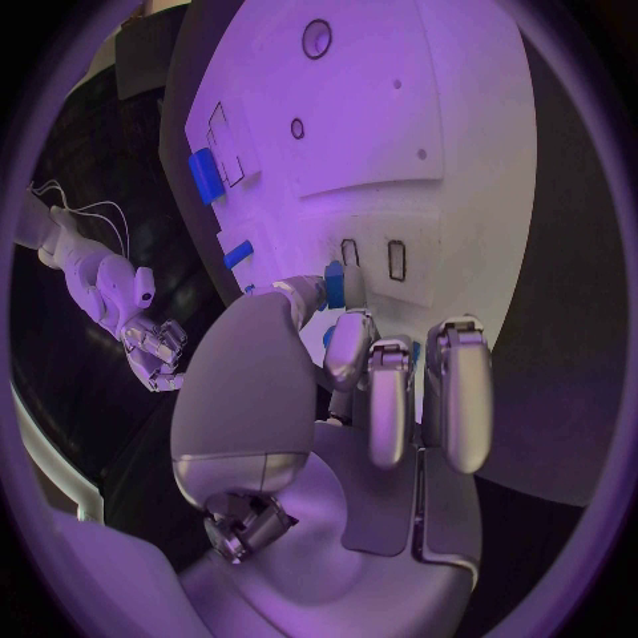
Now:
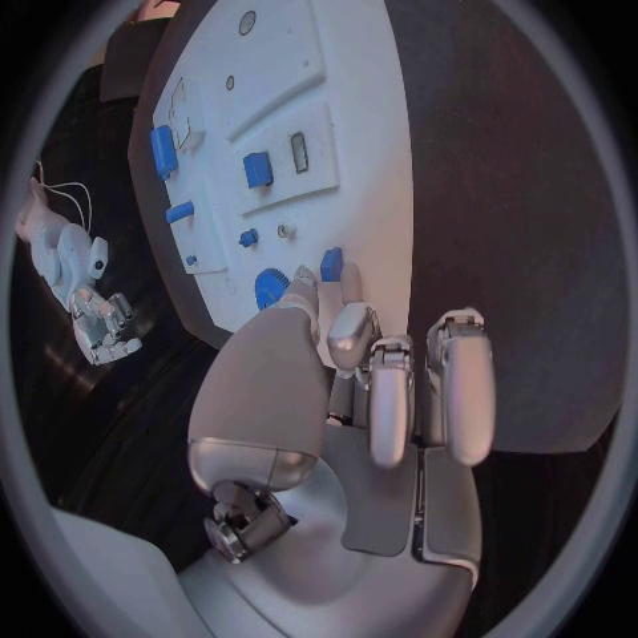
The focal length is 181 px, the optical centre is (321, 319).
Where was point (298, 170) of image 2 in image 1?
[392, 276]
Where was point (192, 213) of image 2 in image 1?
[251, 252]
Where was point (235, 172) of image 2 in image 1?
[308, 237]
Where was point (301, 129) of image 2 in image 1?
[403, 239]
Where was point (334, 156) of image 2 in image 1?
[435, 277]
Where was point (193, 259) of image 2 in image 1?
[251, 287]
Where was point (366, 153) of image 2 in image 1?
[467, 286]
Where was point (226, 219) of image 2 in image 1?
[293, 271]
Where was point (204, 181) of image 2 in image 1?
[263, 224]
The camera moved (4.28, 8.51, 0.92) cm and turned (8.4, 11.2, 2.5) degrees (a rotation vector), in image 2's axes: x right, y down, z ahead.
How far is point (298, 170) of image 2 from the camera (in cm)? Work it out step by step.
In image 1: (392, 276)
Lens distortion: too large to triangulate
Depth by eye ~ 12.2 cm
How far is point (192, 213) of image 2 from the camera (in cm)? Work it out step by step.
In image 1: (251, 252)
Lens distortion: too large to triangulate
Depth by eye ~ 19.7 cm
